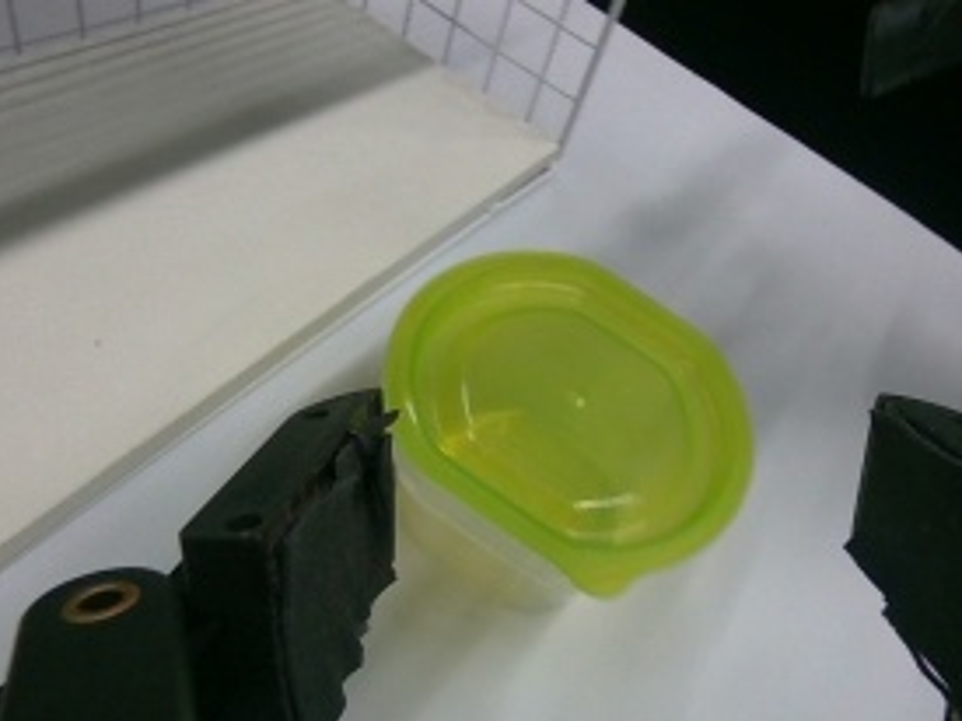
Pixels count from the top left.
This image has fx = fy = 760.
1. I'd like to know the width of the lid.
Approximately 10.0 cm.
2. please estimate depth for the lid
Approximately 21.3 cm.
